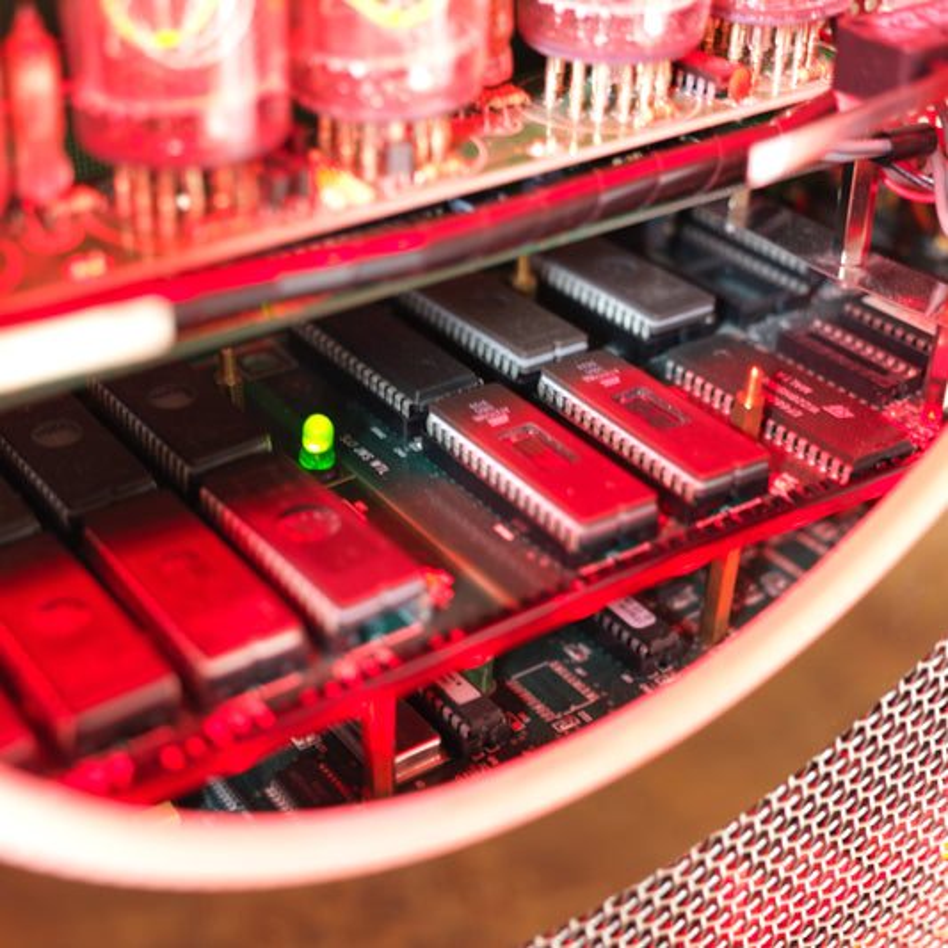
Input: From this vantage point, how far off is the surface at (465, 545) in cm? Roughly is fine. Leave out the unit.
Output: 28
Input: What's the distance to the integrated circuit chip at pixel (790, 406) from the camera position in cm? Roughly is fine. Leave out the unit.
Output: 31
Input: Less than 60 centimeters between the lens and the green led at pixel (317, 443)?
Output: Yes
Input: How far is the surface at (217, 749) from where the picture was taken in cm? Roughly is fine. Leave out the unit.
Output: 25
Input: Please estimate how far the green led at pixel (317, 443) lies from the integrated circuit chip at pixel (790, 406). Give it in cm. Roughly is fine. Leave out the unit.
Output: 7
